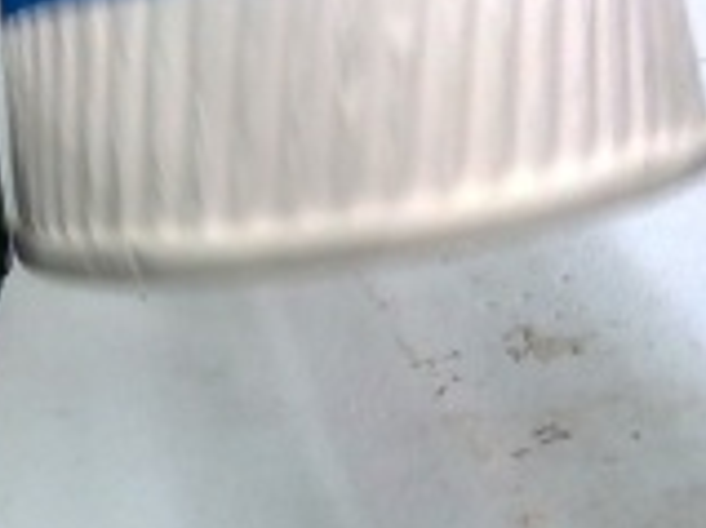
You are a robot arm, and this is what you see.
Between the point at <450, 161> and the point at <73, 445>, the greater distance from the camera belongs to the point at <73, 445>.
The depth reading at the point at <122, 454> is twenty-five centimetres.
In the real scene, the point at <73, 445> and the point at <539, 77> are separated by twenty centimetres, point to point.
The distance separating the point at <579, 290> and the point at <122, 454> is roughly fourteen centimetres.
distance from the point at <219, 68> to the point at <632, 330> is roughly twenty-one centimetres
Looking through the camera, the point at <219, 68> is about nine centimetres away.
